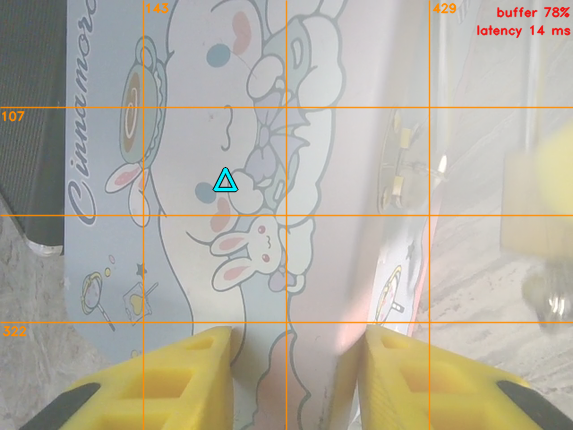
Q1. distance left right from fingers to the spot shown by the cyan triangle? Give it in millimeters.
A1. left 17 mm

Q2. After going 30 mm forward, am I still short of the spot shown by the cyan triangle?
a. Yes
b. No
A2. b. No

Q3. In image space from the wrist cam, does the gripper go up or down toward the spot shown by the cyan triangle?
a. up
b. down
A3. a. up

